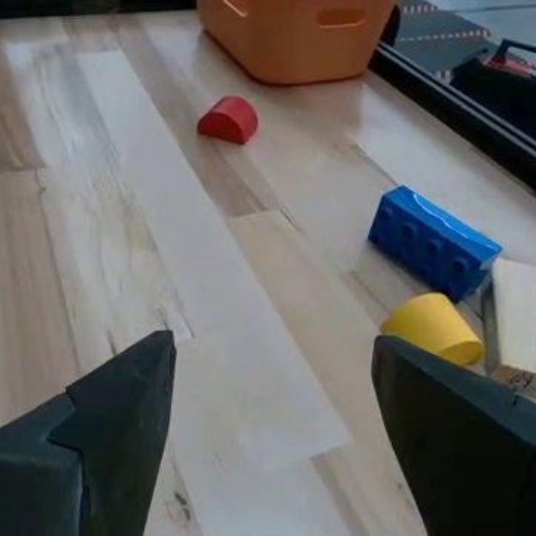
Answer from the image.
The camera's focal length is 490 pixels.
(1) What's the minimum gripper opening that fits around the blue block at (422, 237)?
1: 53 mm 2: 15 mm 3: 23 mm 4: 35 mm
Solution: 4
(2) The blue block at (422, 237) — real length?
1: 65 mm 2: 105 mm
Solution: 1
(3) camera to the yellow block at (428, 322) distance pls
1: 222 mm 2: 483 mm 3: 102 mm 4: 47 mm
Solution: 1
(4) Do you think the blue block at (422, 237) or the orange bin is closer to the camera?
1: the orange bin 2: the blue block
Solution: 2
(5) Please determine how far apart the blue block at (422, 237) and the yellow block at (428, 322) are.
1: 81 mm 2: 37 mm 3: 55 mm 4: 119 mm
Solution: 3
